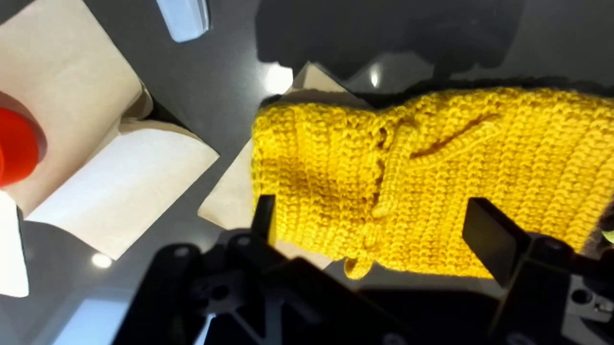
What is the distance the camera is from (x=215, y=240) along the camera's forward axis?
1.082ft

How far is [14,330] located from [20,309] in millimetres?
43

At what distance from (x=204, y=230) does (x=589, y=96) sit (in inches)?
12.41

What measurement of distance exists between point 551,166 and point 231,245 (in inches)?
10.24

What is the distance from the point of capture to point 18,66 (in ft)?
0.832

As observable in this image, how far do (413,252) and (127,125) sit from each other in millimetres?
243

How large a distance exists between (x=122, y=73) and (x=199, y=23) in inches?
2.99

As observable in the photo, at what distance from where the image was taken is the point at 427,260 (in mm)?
303

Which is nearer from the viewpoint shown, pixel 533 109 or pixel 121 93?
pixel 533 109

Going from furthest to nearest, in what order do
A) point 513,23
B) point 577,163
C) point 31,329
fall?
point 31,329 > point 577,163 > point 513,23

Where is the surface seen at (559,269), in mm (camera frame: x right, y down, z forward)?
(68, 26, 95)

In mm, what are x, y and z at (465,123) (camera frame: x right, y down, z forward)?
(110, -35, 246)

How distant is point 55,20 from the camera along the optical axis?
239 mm

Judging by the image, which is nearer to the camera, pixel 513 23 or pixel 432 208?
pixel 513 23

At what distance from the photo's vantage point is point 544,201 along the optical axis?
28.3 centimetres

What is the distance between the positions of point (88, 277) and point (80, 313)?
2.38 inches

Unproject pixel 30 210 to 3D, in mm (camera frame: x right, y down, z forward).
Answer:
(-239, 32, 304)

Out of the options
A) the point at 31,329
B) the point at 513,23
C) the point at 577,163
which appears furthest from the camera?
the point at 31,329

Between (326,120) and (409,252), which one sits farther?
(409,252)

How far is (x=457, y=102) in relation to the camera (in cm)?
23.8

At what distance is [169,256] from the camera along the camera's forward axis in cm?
10.4

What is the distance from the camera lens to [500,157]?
0.870 ft

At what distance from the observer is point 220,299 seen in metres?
0.113
